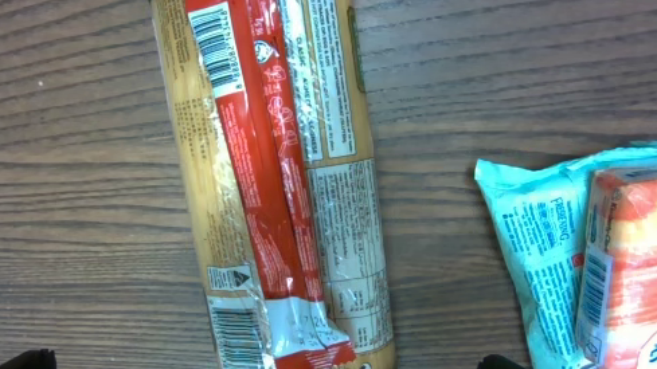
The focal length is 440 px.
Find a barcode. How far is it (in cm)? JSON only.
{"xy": [210, 20], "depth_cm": 16.1}
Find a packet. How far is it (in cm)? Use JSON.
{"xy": [535, 197], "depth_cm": 17.1}
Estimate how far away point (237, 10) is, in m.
0.16
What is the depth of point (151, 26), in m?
0.20
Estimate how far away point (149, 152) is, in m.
0.21
